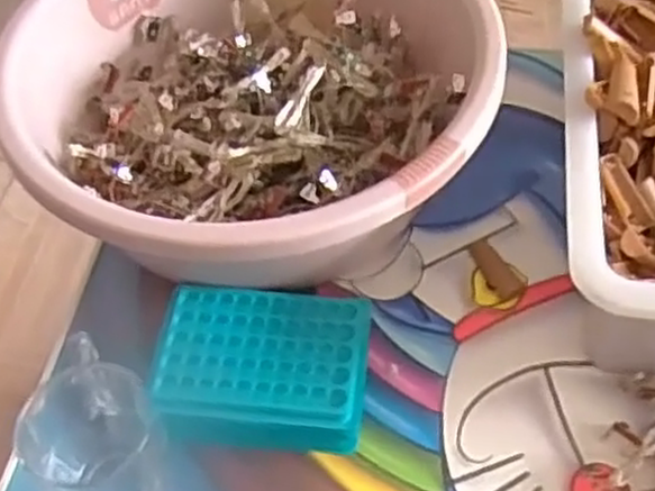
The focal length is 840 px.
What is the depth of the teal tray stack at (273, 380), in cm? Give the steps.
Opposite edges: (150, 370), (367, 368)
True size ≈ 13.8 cm
Apparent size = √((367 - 150)² + (370 - 368)²) = 217 px
Depth = focal length · true size / apparent size = 840 · 13.8 / 217 = 53.4 cm
